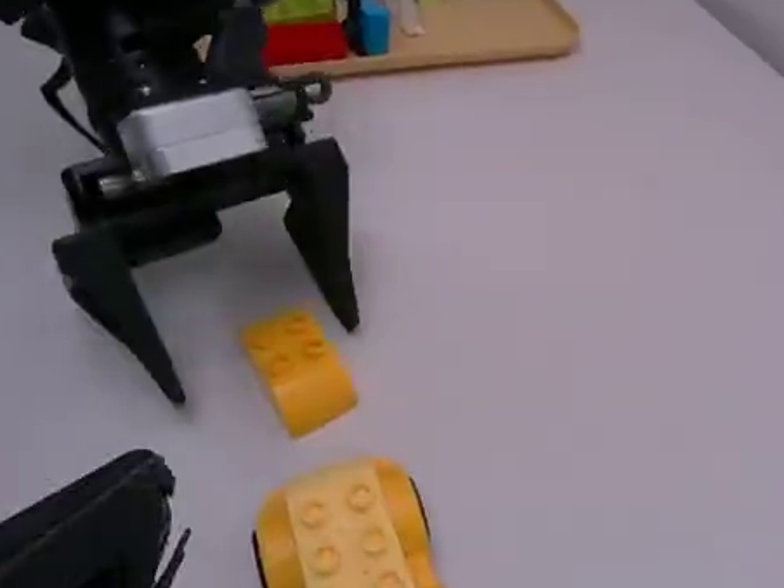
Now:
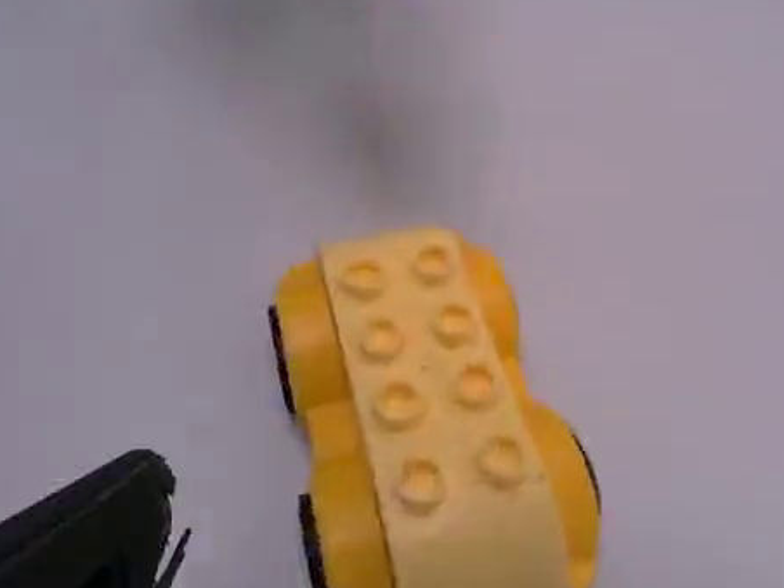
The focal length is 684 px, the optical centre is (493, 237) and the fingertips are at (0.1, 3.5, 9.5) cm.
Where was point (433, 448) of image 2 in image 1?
out of view
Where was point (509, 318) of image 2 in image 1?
[416, 522]
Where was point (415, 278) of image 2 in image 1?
[348, 509]
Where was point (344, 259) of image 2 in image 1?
[300, 500]
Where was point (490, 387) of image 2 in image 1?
[398, 586]
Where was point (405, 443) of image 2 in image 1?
out of view
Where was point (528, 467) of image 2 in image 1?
out of view
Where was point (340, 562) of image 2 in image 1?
out of view
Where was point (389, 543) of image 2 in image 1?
out of view
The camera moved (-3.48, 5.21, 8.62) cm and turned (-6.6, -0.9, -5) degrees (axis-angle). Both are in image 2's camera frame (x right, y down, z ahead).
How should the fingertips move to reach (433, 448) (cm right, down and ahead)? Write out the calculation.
In image 1: out of view, so can't triangulate
Depth ≈ 13.2 cm
Right of the camera = (x - centre x) · depth / focal length = (433 - 493) · 13.2 / 684 = -1.2 cm
Down from the camera = (y - centre y) · depth / focal length = (448 - 237) · 13.2 / 684 = 4.1 cm
From the fingertips = (right, down, depth) - fingertips = (-1.2, 4.1, 13.2) - (0.1, 3.5, 9.5) = (-1.3, 0.6, 3.7) cm
If I closed now, would that point be between the fingertips? no
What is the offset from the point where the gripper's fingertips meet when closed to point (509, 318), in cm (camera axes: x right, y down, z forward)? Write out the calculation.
In image 1: (416, 522)
Lens distortion: small
Corrected for the turn = (416, 522) rotated by (6.6, 0.9, 5) degrees = (409, 426)
Parallax in y = 426 - 318 = 108 px
Pixels from centre = 426 - 237 = 189 px
Depth = (focal length · move down - pixels from centre · move ahead) / parallax = (684 · 5.21 - 189 · 8.62) / 108 = (3563.64 - 1629.18) / 108 = 1934.46 / 108 = 17.9 cm
Right of the camera = (x - centre x) · depth / focal length = (509 - 493) · 17.9 / 684 = 0.4 cm
Down from the camera = (y - centre y) · depth / focal length = (318 - 237) · 17.9 / 684 = 2.1 cm
From the fingertips = (right, down, depth) - fingertips = (0.4, 2.1, 17.9) - (0.1, 3.5, 9.5) = (0.3, -1.4, 8.4) cm
If I closed now, would that point be between the fingertips? no
